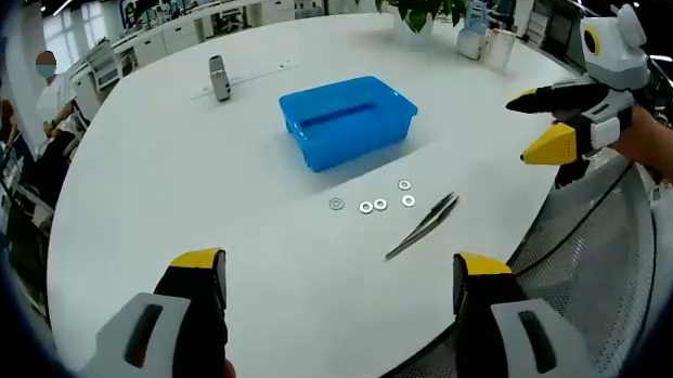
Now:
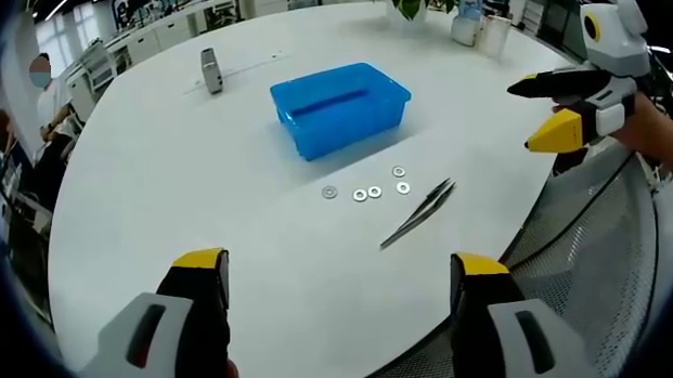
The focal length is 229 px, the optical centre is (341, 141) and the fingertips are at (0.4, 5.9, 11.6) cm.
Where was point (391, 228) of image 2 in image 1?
[396, 240]
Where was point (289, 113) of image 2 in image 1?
[298, 123]
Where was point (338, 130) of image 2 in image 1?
[346, 142]
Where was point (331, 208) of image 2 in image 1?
[337, 219]
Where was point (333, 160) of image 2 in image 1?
[340, 172]
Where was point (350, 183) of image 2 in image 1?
[357, 195]
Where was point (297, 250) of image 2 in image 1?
[303, 258]
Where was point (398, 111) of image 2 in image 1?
[404, 124]
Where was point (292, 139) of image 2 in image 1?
[300, 149]
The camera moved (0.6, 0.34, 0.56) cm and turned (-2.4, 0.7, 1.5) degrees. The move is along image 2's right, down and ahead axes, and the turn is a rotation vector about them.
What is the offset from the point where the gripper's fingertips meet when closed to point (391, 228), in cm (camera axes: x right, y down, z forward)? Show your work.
In image 1: (396, 240)
Lens distortion: small
Without the rotation = (396, 240) rotated by (2.4, -0.7, -1.5) degrees = (395, 227)
Parallax in x = 395 − 391 = 4 px, too small to triangulate
Estimated depth ≈ 21.7 cm
Right of the camera ≈ 5.1 cm
Down from the camera ≈ 8.9 cm
From the fingertips = (right, down, depth) − fingertips = (5.1, 8.9, 21.7) − (0.4, 5.9, 11.6) = (4.7, 3.0, 10.1) cm
Between the fingers? no
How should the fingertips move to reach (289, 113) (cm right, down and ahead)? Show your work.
In image 1: (298, 123)
Lens distortion: small
Without the rotation = (298, 123) rotated by (2.4, -0.7, -1.5) degrees = (294, 114)
Parallax in x = 294 − 289 = 5 px, too small to triangulate
Estimated depth ≈ 34.0 cm
Right of the camera ≈ -7.9 cm
Down from the camera ≈ -4.3 cm
From the fingertips = (right, down, depth) − fingertips = (-7.9, -4.3, 34.0) − (0.4, 5.9, 11.6) = (-8.3, -10.2, 22.4) cm
Between the fingers? no
